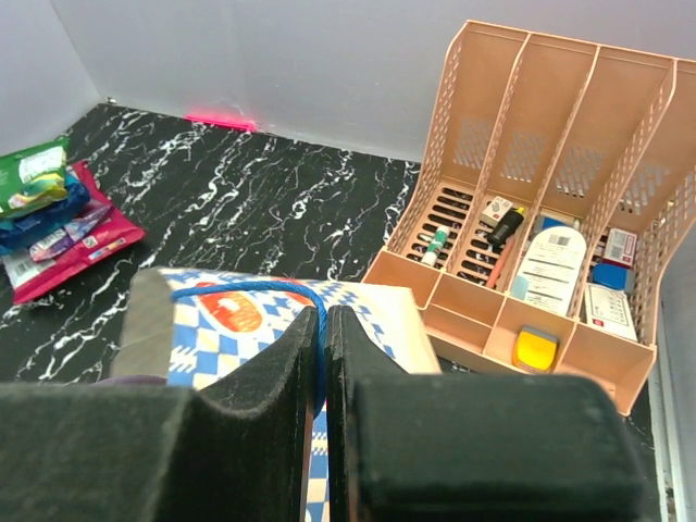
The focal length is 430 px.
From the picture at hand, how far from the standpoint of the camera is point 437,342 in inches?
20.77

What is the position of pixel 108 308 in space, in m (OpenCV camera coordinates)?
(-0.344, 0.062, 0.608)

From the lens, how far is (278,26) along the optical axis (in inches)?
28.13

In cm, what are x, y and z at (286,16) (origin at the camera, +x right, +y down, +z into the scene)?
(-10.2, -40.9, 69.8)

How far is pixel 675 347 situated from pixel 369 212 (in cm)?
47.2

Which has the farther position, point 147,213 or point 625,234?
point 147,213

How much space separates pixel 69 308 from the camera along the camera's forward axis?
609 millimetres

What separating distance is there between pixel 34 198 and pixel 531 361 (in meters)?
0.661

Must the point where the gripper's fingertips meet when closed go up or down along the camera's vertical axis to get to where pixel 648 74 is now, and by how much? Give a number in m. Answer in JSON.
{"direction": "up", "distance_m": 0.237}

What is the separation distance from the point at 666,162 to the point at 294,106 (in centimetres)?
60.7

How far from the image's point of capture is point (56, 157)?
0.622 metres

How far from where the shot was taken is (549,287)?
21.78 inches

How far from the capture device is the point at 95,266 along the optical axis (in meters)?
0.655

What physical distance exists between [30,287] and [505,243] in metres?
0.697

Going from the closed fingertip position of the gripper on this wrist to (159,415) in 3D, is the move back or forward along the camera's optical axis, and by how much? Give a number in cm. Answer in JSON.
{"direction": "back", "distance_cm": 11.5}

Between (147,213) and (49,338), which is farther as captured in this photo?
(147,213)

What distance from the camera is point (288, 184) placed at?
0.764 meters

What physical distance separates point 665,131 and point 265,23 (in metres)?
0.616

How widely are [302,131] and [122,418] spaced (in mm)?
864

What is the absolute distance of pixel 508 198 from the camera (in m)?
0.697

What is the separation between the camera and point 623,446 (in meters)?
0.031

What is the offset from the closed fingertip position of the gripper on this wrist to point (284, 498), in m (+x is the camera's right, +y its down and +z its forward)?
(-0.003, 0.025, -0.073)

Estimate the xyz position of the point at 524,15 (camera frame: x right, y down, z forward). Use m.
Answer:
(0.245, -0.347, 0.589)

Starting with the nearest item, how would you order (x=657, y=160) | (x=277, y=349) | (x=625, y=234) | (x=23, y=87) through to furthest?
(x=277, y=349), (x=657, y=160), (x=625, y=234), (x=23, y=87)

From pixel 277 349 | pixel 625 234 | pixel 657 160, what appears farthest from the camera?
pixel 625 234

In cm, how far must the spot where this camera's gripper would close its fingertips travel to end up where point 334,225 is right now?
55.6
